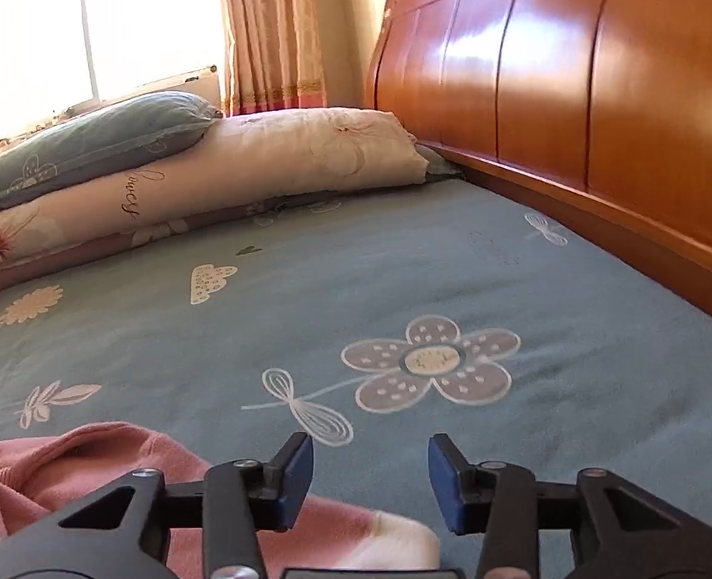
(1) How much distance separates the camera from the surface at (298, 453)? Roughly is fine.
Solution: ~0.12 metres
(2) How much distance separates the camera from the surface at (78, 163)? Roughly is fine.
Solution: ~0.82 metres
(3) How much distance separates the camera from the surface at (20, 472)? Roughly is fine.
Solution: ~0.28 metres
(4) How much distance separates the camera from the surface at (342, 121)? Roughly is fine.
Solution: ~0.95 metres
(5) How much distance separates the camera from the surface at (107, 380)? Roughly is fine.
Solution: ~0.44 metres
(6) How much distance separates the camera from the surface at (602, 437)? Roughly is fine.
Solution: ~0.28 metres
